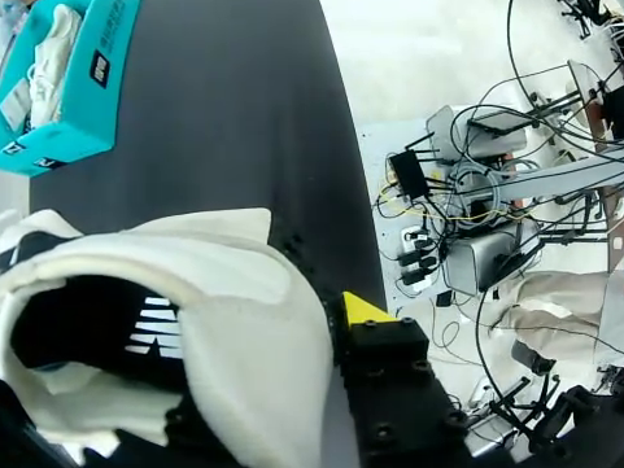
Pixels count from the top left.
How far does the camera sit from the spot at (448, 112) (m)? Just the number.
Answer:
0.878
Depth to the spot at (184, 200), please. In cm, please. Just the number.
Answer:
38.6
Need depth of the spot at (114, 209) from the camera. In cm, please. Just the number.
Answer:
37.5
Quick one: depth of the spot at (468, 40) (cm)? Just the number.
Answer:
122.8
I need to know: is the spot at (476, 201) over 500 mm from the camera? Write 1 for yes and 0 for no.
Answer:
1
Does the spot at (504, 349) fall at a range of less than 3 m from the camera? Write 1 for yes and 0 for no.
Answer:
1
